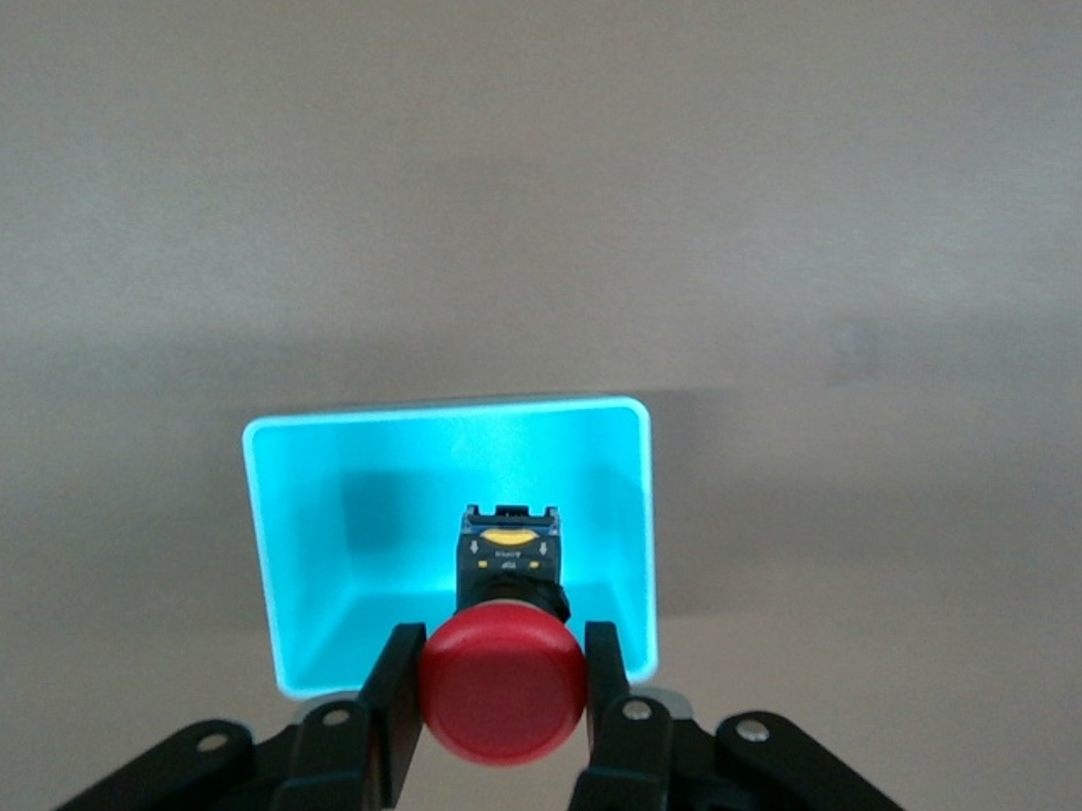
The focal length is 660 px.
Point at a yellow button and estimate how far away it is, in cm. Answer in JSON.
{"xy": [497, 536], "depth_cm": 17.5}
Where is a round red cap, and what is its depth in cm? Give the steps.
Position in the image: (501, 666)
Edge pixels: (502, 602), (502, 764)
Span in pixels = 764 - 602 = 162 px
True span ~ 3.6 cm
Depth = focal length * true span / span in pixels = 660 * 3.6 / 162 = 14.7 cm
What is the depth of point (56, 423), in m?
0.296
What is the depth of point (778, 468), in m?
0.302
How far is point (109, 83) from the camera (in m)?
0.271
